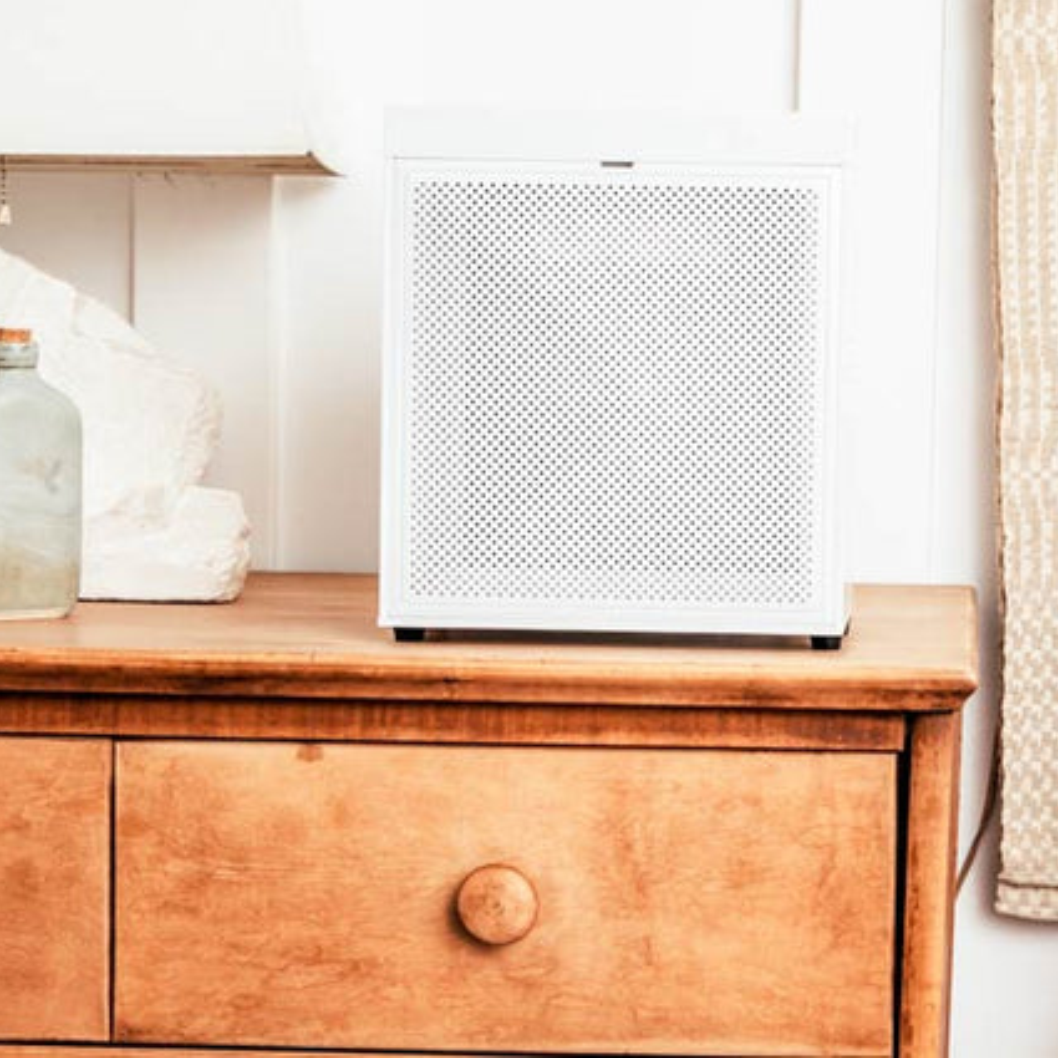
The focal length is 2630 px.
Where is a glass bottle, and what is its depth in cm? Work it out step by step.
Pixel: (8, 491)
Edge pixels: (8, 618), (11, 329)
Apparent size = sqrt((11 - 8)^2 + (618 - 329)^2) = 289 px
Actual size: about 18.2 cm
Depth = focal length * actual size / apparent size = 2630 * 18.2 / 289 = 165.6 cm
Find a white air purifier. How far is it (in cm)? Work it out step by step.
Pixel: (611, 374)
Edge pixels: (611, 115), (611, 628)
Apparent size = 628 - 115 = 513 px
Actual size: about 31.4 cm
Depth = focal length * actual size / apparent size = 2630 * 31.4 / 513 = 161.0 cm
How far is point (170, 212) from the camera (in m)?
1.972
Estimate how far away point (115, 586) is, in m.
1.760
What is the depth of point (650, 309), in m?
1.606
